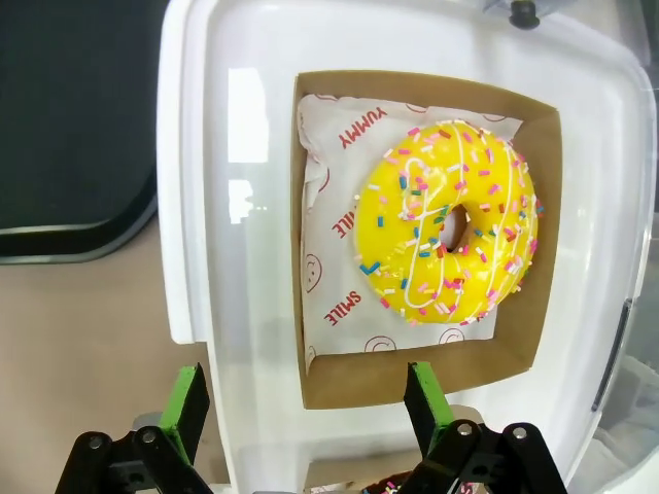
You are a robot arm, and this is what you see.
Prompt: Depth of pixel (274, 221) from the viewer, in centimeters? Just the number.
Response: 17.1

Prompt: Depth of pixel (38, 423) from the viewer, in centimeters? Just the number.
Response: 17.7

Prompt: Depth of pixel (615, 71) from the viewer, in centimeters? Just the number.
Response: 17.9

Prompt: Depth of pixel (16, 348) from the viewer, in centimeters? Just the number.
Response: 16.4

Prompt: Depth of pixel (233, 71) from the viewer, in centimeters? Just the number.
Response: 15.0

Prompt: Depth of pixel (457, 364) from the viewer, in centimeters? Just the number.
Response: 18.9

